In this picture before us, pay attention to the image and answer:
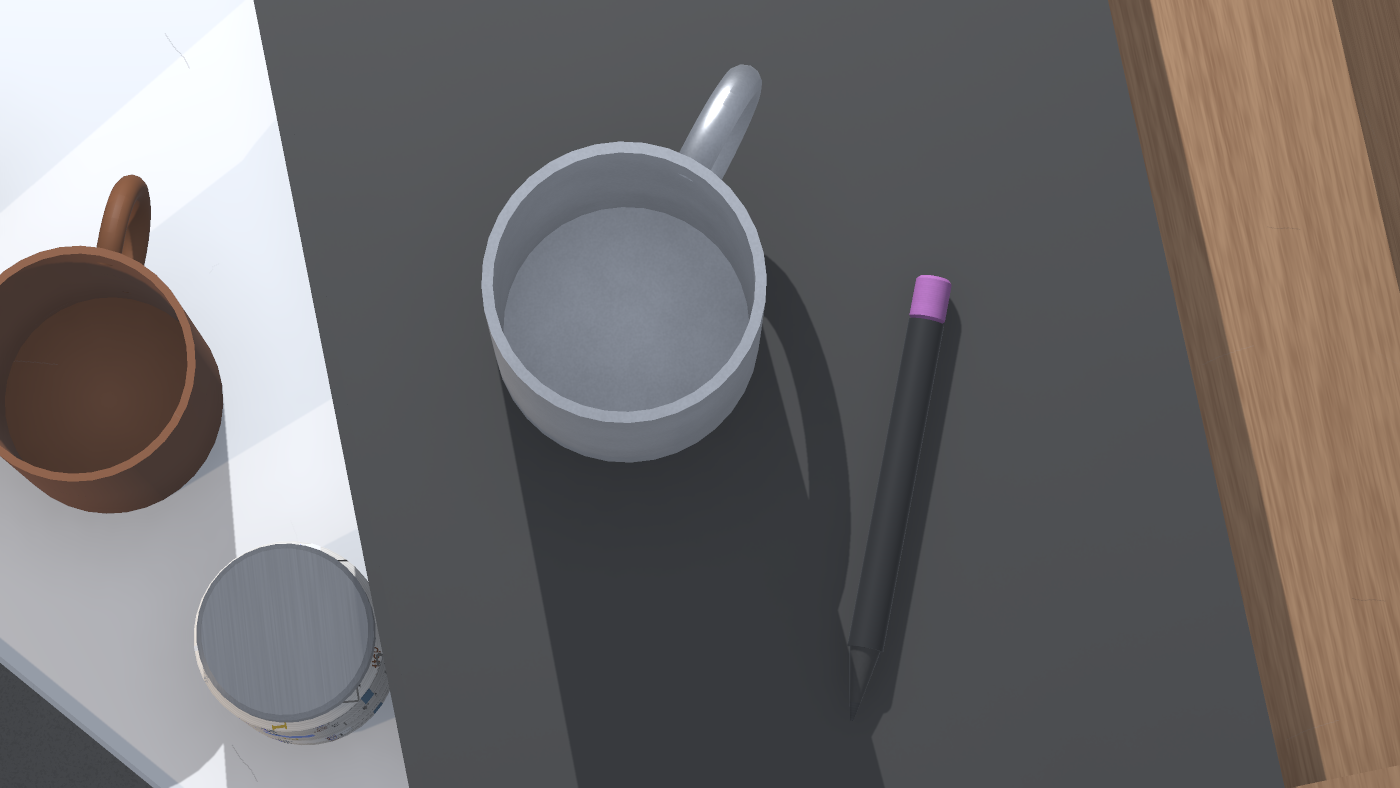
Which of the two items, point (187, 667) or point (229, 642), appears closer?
point (229, 642)

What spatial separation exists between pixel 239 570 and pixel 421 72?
0.402 metres

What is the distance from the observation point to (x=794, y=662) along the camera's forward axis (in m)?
1.257

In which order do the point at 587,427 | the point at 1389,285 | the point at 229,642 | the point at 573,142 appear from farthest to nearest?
the point at 229,642, the point at 1389,285, the point at 573,142, the point at 587,427

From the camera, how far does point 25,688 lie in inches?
105.71

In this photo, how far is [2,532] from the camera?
5.744ft

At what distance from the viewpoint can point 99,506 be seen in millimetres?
1727

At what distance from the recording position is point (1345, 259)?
4.704ft

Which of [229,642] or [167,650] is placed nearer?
[229,642]

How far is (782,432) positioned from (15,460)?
472 millimetres

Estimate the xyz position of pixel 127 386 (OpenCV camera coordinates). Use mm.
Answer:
(-226, -3, 1755)

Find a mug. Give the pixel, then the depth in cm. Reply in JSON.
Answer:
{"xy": [631, 288], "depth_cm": 126.8}

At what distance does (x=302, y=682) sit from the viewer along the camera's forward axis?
1633 millimetres

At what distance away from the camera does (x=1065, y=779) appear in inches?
49.34

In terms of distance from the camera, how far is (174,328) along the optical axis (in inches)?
69.23

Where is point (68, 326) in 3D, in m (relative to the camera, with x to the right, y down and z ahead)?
(-0.250, -0.027, 1.758)

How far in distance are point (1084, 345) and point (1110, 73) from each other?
80 millimetres

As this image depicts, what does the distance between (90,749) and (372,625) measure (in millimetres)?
1079
